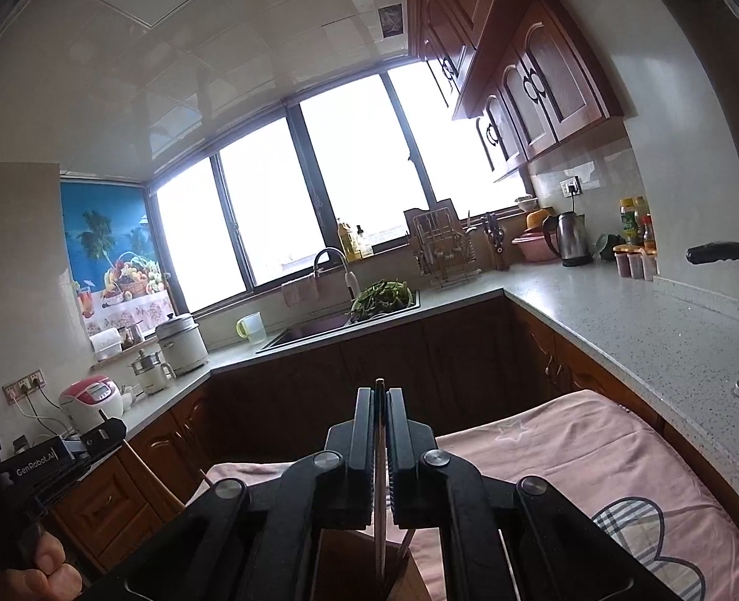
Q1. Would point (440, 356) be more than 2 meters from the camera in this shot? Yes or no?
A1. no

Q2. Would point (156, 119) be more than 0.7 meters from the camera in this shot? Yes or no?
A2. yes

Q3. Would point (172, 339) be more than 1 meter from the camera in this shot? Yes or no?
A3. yes

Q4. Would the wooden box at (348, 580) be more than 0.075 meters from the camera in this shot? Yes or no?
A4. yes

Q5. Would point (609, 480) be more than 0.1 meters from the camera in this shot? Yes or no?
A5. yes

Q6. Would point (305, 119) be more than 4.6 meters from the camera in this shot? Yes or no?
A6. no

